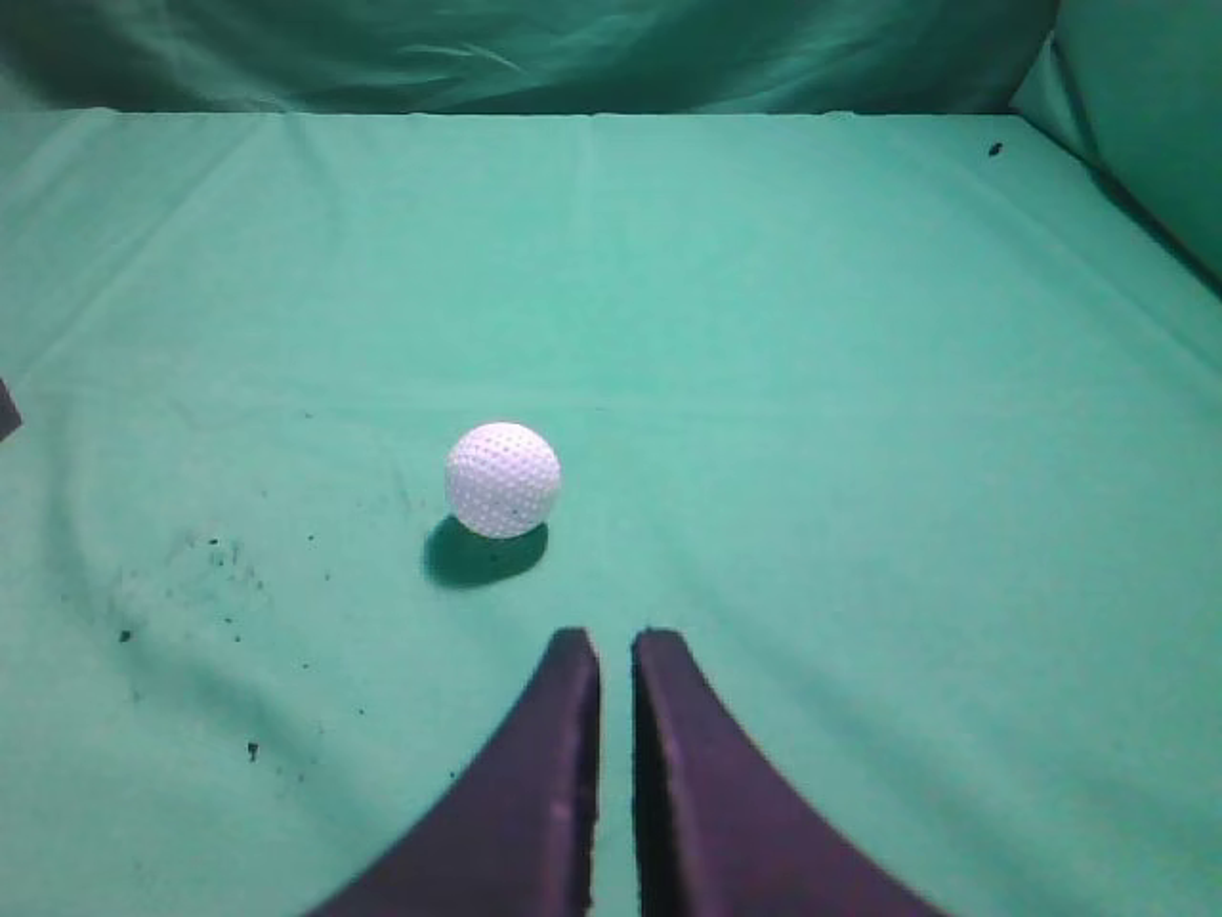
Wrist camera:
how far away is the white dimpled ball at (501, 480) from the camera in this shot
roughly 12.3 inches
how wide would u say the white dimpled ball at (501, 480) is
roughly 1.6 inches
